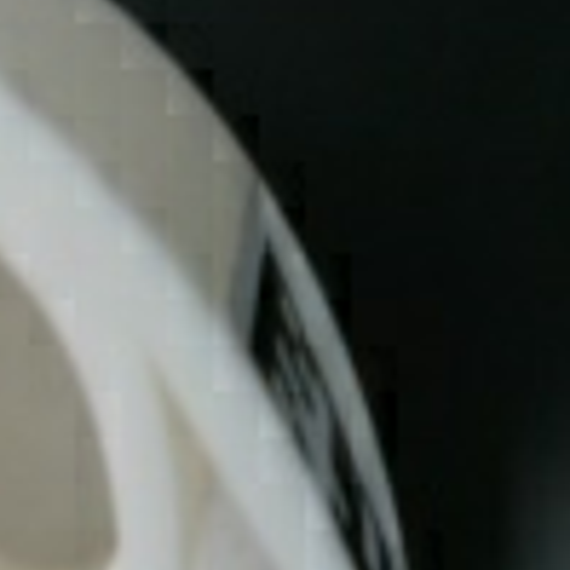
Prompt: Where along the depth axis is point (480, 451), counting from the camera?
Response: 8.7 cm.

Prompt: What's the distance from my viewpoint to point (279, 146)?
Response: 8.4 cm.

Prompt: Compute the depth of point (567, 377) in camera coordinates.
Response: 8.6 cm.

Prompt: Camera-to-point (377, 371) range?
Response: 8.6 cm.

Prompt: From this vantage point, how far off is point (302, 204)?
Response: 8.4 cm.

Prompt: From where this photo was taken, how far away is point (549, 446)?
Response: 8.7 cm.

